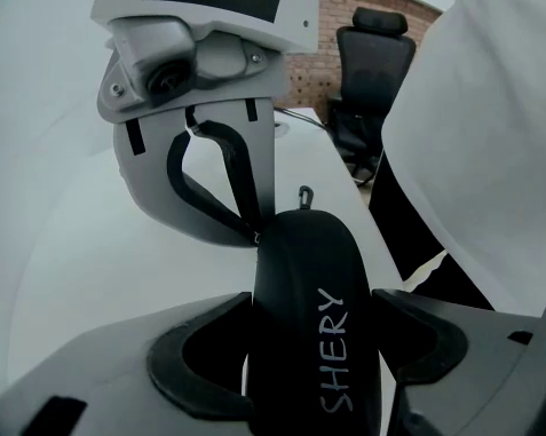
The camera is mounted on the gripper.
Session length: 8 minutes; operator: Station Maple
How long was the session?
8 minutes
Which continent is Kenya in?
Kenya is in Africa.
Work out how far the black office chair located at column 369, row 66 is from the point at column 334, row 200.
114.5 centimeters
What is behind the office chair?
A brick wall is behind the office chair.
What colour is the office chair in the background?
Black
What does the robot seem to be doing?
Handling a zip-up case
